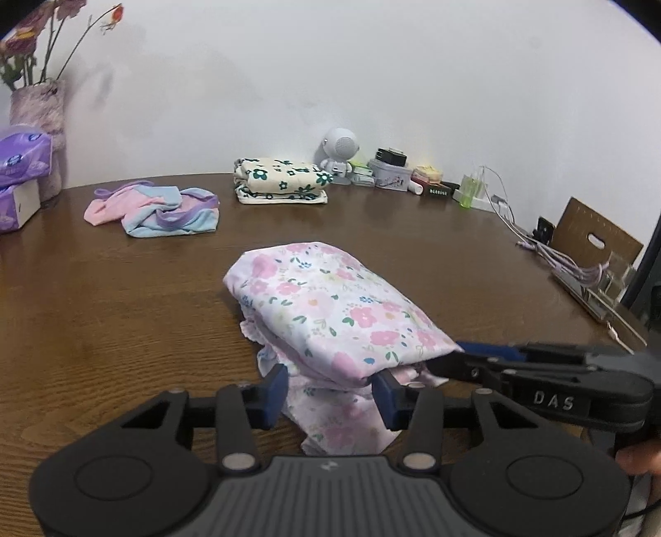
the spot at pixel <286, 261>-the spot at pixel <327, 156> closer to camera	the spot at pixel <286, 261>
depth reading for the spot at pixel <235, 469>	0.057 m
range to the spot at pixel <261, 367>	0.201 m
